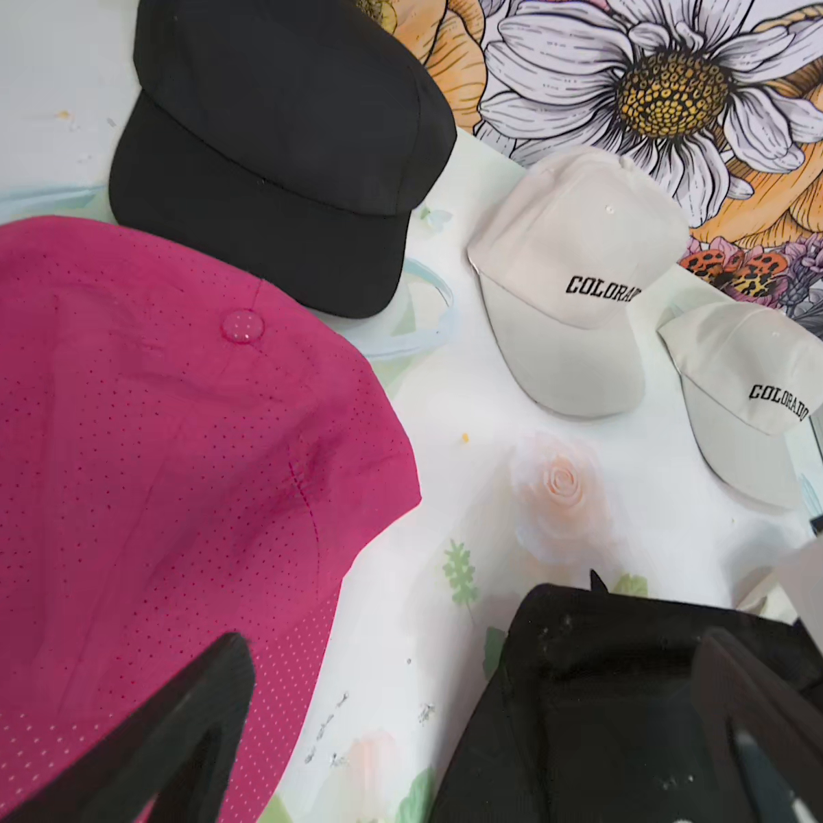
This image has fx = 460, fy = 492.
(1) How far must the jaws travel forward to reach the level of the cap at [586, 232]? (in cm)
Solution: 31.4 cm.
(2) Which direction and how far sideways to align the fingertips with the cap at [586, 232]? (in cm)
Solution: Right 8.4 cm.
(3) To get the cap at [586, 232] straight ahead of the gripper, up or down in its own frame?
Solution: Up.
